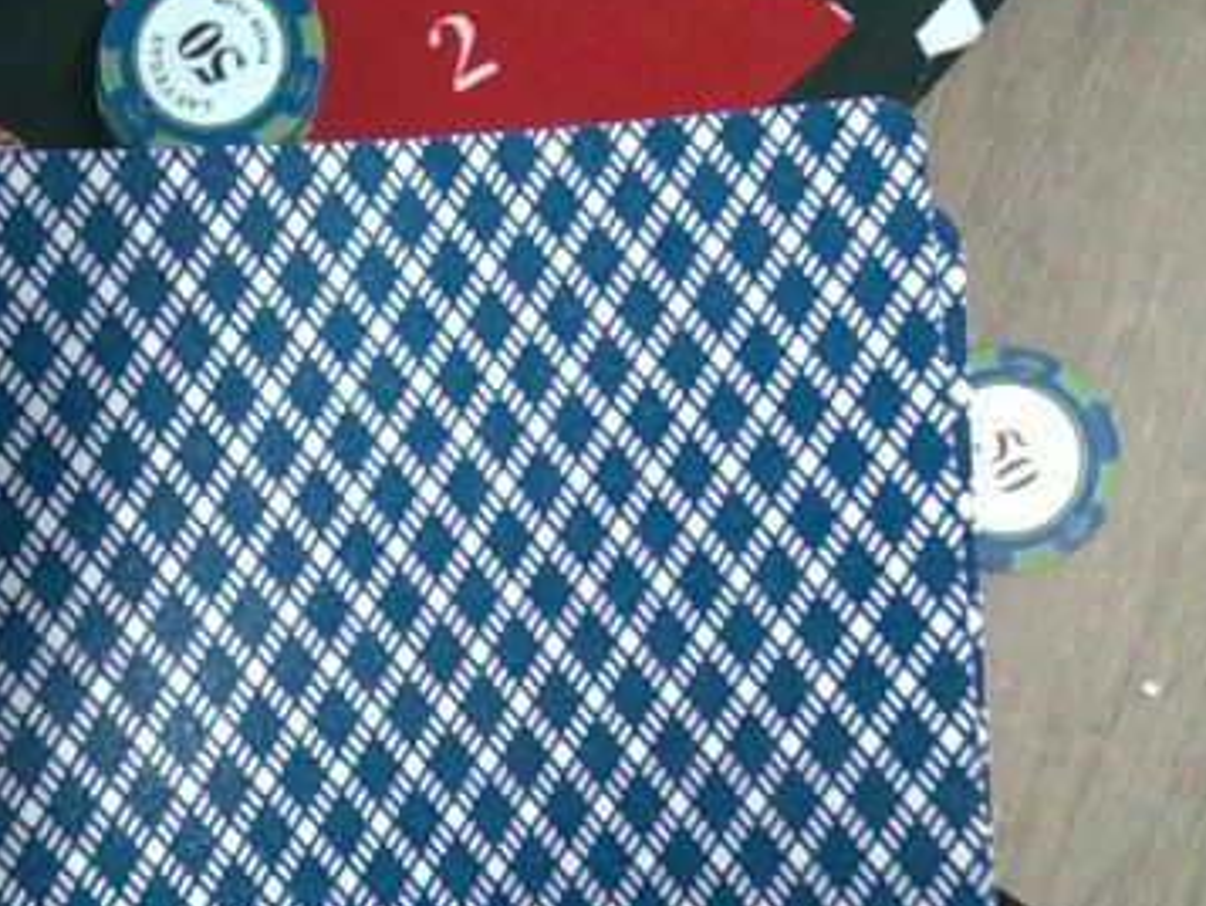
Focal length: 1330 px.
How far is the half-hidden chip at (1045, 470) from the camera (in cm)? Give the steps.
True span ≈ 3.7 cm
Opposite edges: (1039, 353), (1051, 559)
Span in pixels = √((1051 − 1039)² + (559 − 353)²) = 206 px
Depth = focal length × true span ÷ span in pixels = 1330 × 3.7 ÷ 206 = 23.9 cm
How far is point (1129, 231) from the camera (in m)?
0.238
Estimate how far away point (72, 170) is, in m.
0.070
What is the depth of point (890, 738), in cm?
7.1
